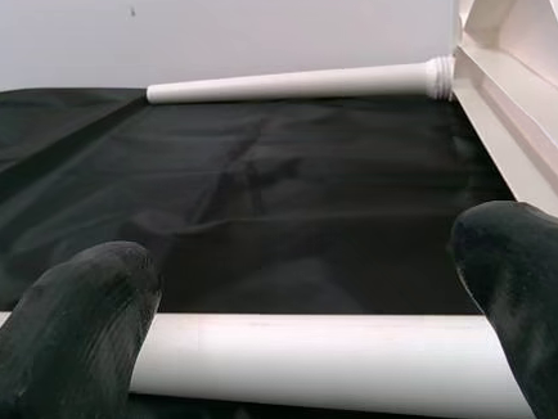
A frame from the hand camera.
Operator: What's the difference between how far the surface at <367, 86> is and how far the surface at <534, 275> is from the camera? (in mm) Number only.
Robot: 525
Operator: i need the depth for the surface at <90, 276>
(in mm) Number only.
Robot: 77
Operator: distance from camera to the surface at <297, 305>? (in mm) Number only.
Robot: 275
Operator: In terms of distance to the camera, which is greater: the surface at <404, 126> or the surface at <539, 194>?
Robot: surface at <404, 126>
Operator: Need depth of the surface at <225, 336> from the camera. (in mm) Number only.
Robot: 187
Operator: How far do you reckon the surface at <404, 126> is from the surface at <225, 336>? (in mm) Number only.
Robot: 390
